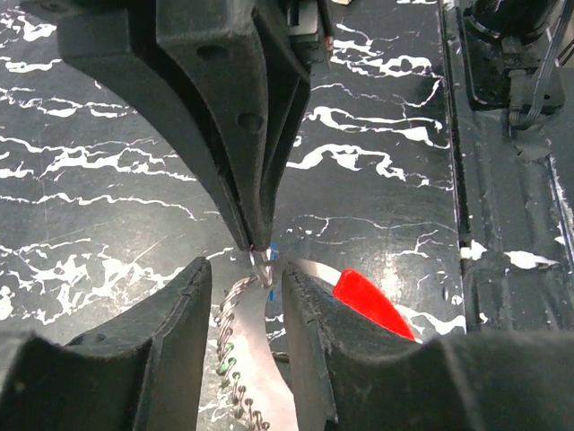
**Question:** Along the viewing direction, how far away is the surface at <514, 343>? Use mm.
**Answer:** 35

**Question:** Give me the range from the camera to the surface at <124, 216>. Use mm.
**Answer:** 290

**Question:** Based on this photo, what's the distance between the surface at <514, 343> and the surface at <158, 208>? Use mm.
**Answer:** 286

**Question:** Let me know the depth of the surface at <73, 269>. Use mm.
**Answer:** 271

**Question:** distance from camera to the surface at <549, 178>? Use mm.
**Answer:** 305

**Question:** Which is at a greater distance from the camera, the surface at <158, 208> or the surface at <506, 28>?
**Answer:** surface at <506, 28>

